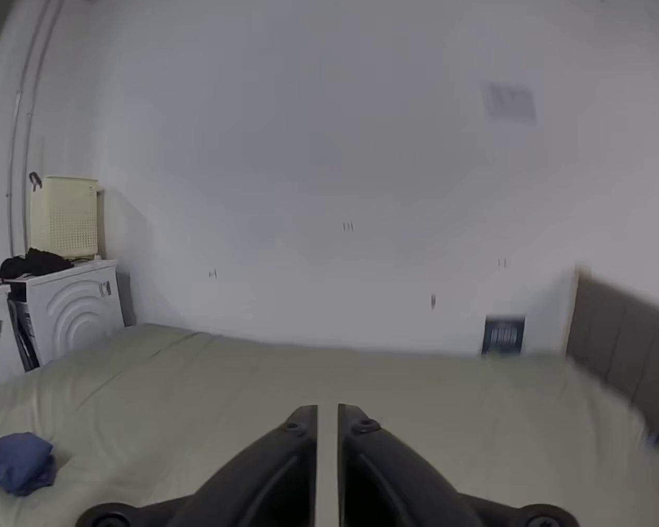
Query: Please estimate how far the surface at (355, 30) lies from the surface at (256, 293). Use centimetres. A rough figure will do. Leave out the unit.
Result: 124
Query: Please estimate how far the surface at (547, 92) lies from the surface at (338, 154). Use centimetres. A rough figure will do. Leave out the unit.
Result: 93
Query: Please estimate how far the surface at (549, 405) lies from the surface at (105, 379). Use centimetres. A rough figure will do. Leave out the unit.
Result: 137
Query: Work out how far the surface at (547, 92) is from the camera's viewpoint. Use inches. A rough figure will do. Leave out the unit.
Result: 35
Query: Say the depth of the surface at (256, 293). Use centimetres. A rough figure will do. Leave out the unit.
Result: 127
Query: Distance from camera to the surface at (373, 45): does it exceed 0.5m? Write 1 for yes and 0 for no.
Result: 1
